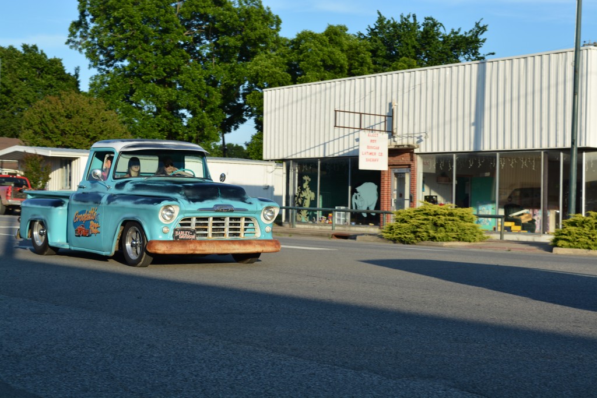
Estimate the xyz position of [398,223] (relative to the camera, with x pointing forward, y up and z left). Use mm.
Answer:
(23500, -743, -3034)

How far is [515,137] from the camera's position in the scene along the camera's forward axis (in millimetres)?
26719

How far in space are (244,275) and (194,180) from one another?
2.52 metres

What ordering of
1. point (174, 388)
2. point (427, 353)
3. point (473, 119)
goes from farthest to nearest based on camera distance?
1. point (473, 119)
2. point (427, 353)
3. point (174, 388)

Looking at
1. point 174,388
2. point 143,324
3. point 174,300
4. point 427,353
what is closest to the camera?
point 174,388

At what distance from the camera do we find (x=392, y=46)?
6241cm

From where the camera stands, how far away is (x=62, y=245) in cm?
1287

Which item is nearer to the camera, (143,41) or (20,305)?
(20,305)

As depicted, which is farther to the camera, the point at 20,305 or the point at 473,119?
the point at 473,119

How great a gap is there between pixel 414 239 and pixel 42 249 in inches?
489

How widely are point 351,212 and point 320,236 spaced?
170 inches

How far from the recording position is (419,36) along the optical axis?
6219cm

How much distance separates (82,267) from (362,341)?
6.45 metres

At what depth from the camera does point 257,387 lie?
191 inches

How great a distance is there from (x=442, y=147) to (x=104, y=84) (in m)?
31.3

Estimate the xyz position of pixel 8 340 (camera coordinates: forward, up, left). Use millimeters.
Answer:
(6223, -1138, 2331)

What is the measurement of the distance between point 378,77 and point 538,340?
2587 cm

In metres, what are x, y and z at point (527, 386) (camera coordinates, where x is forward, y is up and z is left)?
(4.95, -1.20, -1.47)

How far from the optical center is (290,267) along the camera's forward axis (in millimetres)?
12172

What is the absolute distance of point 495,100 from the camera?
2731 cm

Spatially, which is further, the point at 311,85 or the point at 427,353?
the point at 311,85

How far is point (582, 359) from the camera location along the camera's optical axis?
18.9ft

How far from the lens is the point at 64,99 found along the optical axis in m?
50.6
